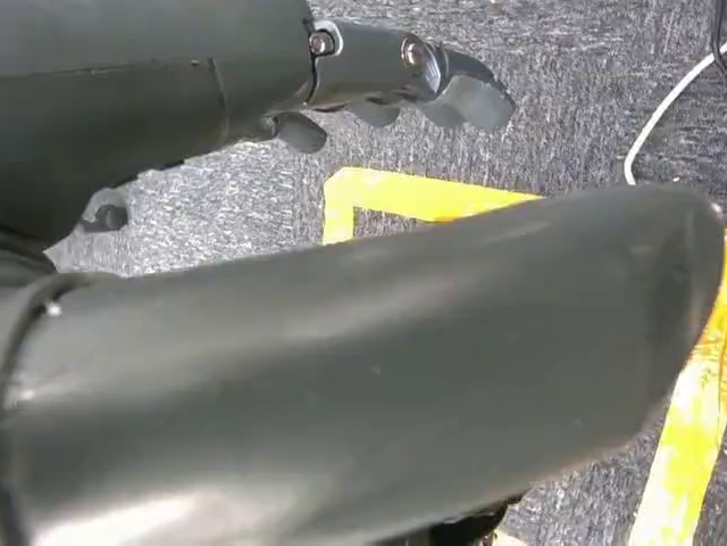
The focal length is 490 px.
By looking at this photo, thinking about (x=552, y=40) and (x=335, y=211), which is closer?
(x=552, y=40)

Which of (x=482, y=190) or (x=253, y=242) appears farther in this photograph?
(x=253, y=242)

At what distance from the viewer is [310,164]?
51.7 cm

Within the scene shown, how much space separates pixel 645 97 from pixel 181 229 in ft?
1.827

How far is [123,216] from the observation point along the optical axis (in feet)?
2.383

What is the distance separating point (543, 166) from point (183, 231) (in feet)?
1.551

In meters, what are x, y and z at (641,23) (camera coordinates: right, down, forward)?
(0.195, -0.176, 0.327)

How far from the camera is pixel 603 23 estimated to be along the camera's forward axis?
0.339 m

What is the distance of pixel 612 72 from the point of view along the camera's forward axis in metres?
0.343

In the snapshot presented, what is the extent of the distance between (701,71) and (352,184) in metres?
0.304

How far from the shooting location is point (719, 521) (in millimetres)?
362

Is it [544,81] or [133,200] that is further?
[133,200]

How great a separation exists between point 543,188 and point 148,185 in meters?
0.528

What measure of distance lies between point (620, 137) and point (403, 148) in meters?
0.185

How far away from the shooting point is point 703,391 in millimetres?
349

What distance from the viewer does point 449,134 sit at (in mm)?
423

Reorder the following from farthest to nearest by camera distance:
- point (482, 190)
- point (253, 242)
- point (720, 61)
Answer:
point (253, 242) > point (482, 190) > point (720, 61)

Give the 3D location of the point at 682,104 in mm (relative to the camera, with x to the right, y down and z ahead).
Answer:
(223, -118, 323)

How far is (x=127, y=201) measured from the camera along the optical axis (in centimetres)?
71.7

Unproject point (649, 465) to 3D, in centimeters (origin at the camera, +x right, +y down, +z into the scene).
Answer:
(23.6, 15.9, 38.2)

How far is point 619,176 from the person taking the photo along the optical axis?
0.355 metres

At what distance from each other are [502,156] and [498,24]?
10.3cm

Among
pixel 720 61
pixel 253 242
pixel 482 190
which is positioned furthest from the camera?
pixel 253 242
